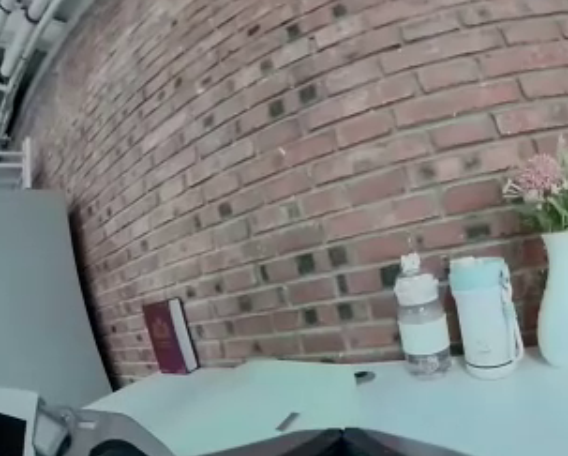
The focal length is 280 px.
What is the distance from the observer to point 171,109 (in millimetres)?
818

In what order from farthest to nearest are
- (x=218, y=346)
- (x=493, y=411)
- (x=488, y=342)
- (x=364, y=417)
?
1. (x=218, y=346)
2. (x=364, y=417)
3. (x=488, y=342)
4. (x=493, y=411)

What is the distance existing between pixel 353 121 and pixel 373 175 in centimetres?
11.8

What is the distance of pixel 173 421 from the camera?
0.47 m

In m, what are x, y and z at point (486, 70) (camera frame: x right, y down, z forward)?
(0.342, -0.306, 0.414)

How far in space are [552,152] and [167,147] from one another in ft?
2.98

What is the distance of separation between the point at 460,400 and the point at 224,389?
1.639ft

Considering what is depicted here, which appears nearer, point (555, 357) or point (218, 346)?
point (555, 357)

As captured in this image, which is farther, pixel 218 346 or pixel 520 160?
pixel 218 346

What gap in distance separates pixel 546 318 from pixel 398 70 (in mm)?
504

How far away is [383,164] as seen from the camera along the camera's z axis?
0.51 meters

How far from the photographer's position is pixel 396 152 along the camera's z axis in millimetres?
502

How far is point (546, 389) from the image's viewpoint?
0.736 feet

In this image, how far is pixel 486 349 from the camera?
30.0 centimetres

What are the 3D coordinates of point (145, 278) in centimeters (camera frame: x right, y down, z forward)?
(-45.6, 15.0, 89.9)

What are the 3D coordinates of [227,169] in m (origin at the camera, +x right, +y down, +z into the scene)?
(-0.136, -0.141, 0.704)

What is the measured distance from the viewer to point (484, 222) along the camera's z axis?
0.42m

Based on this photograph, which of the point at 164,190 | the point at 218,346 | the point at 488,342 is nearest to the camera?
the point at 488,342

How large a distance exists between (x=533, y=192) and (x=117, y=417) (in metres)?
0.49

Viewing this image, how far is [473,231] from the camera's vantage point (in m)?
0.43

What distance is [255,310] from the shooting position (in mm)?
669

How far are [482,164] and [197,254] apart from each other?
2.265 ft

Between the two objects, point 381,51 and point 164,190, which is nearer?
point 381,51
